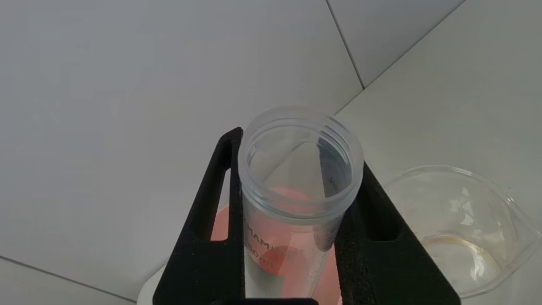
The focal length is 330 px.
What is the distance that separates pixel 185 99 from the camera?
0.309 meters

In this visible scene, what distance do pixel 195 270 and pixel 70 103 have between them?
250 millimetres

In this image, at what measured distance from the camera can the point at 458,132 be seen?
0.332 meters

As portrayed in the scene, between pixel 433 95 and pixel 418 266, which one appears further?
pixel 433 95

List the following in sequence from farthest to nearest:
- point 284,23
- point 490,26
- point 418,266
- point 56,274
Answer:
point 490,26 → point 56,274 → point 284,23 → point 418,266

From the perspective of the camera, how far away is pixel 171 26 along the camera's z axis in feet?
0.881

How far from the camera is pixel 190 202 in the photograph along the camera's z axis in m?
0.379

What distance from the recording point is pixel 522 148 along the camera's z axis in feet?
0.973

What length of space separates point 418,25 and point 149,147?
341mm

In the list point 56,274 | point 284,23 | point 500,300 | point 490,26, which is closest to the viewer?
point 500,300

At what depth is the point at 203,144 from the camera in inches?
13.58

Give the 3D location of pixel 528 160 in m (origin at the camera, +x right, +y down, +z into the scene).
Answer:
(0.217, 0.007, 0.288)

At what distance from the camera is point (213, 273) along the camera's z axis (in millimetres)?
70

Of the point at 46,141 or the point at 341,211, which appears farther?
the point at 46,141

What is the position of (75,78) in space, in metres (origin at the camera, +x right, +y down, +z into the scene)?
(-0.155, -0.059, 0.253)

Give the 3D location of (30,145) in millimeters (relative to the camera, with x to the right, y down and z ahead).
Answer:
(-199, -6, 261)

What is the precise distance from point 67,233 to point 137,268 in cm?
10.3

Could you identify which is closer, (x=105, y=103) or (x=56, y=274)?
(x=105, y=103)

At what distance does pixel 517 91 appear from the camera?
32.5cm

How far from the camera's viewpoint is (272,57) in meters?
0.331

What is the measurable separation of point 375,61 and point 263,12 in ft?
0.549

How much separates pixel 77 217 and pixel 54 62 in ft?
0.512

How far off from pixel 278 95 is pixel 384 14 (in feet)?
0.486
